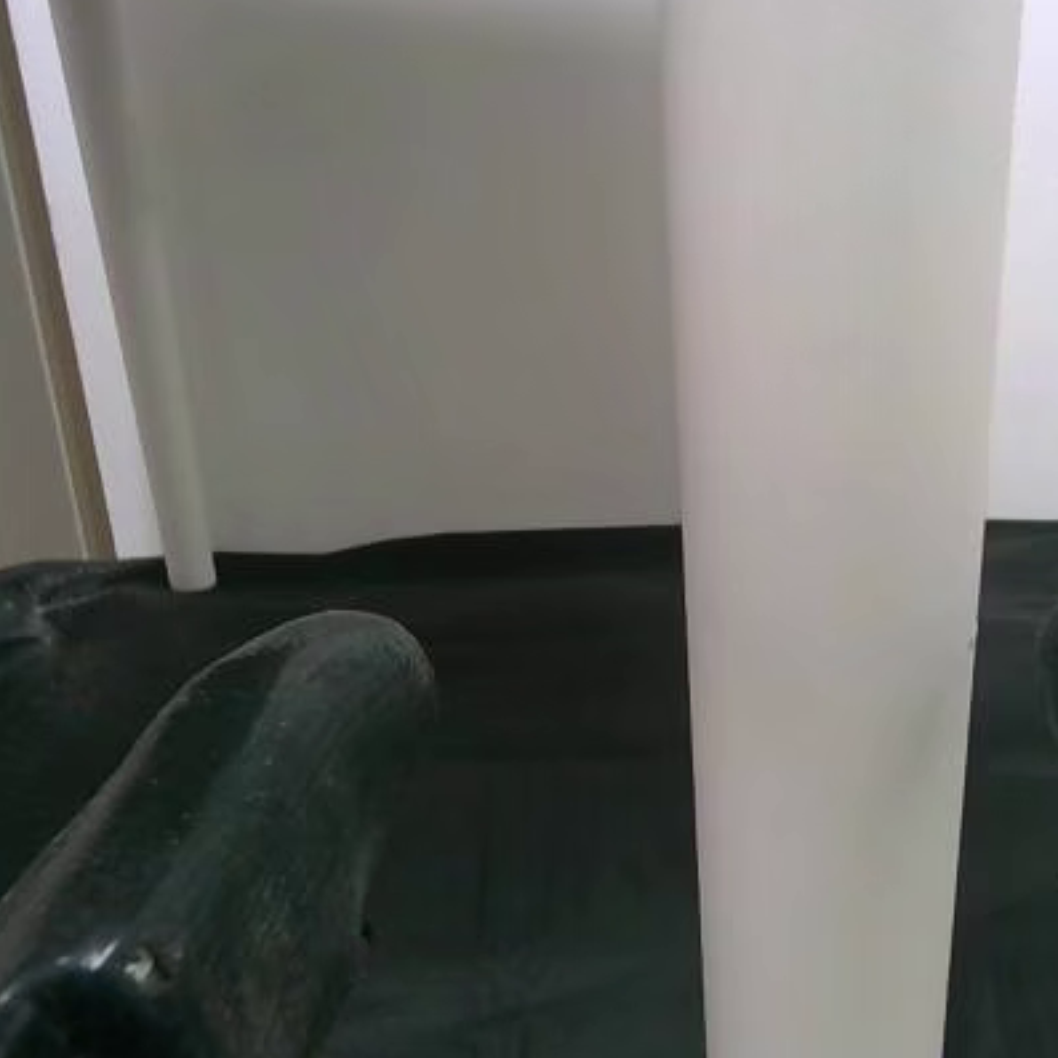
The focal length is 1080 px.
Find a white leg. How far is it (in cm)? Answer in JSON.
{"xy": [840, 43], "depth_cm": 9.4}
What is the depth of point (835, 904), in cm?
12.2
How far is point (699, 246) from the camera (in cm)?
10.6
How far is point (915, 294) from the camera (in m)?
0.102
